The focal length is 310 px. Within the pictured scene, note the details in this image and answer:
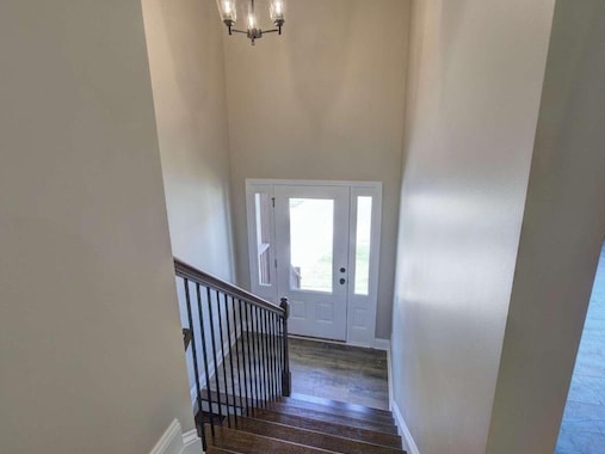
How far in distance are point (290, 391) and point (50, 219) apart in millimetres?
3299

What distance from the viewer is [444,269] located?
1.46m

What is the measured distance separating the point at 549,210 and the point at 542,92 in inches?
10.7

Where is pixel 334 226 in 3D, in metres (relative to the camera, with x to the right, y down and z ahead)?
(0.42, -0.02, 4.04)

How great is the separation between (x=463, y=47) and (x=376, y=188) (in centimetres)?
255

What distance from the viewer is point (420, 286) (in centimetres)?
206

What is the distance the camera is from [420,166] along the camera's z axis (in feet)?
7.26

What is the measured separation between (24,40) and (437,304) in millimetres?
1776

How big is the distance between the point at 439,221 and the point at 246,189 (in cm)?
294

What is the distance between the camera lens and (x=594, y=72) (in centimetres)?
67

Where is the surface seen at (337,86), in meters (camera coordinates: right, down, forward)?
(0.39, -1.62, 3.50)

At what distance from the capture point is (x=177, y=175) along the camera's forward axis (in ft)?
9.43

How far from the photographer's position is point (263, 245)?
4358 mm

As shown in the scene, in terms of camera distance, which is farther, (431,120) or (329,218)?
(329,218)

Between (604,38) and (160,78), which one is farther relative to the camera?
(160,78)

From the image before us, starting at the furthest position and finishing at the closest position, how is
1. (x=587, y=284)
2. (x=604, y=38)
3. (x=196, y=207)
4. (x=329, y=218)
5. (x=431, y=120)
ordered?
1. (x=329, y=218)
2. (x=196, y=207)
3. (x=431, y=120)
4. (x=587, y=284)
5. (x=604, y=38)

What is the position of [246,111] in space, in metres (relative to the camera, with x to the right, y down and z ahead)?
(-0.71, -1.45, 3.79)

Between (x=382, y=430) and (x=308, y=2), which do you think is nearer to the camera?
(x=382, y=430)

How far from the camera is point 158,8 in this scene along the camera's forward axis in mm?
2447

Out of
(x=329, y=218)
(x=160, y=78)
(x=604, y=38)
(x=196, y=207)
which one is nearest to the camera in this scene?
(x=604, y=38)

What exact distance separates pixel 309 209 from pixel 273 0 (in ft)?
7.70

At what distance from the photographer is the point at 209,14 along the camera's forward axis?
3224 mm

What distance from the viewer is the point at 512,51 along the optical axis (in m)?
0.82
